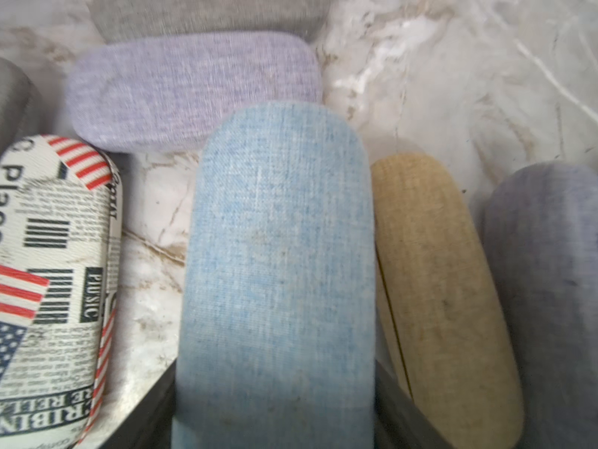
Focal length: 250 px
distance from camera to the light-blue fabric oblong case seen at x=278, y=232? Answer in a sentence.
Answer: The picture puts the light-blue fabric oblong case seen at x=278, y=232 at a depth of 73 mm.
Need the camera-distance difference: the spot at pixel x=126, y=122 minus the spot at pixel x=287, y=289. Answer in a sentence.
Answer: The distance from the camera to the spot at pixel x=126, y=122 minus the distance to the spot at pixel x=287, y=289 comes out to 69 mm.
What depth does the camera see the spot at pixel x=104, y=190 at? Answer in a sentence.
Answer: The picture puts the spot at pixel x=104, y=190 at a depth of 136 mm.
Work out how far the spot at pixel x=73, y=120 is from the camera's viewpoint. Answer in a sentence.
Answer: In camera coordinates, the spot at pixel x=73, y=120 has a depth of 137 mm.
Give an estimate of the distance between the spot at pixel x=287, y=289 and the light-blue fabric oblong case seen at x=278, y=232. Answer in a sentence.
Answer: The vector from the spot at pixel x=287, y=289 to the light-blue fabric oblong case seen at x=278, y=232 has a length of 15 mm.
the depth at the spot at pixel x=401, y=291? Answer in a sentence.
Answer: In this image, the depth of the spot at pixel x=401, y=291 is roughly 144 mm.
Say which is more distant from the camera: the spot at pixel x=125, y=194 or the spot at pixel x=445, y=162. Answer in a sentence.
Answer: Of the spot at pixel x=125, y=194 and the spot at pixel x=445, y=162, the one with the larger depth is the spot at pixel x=445, y=162.
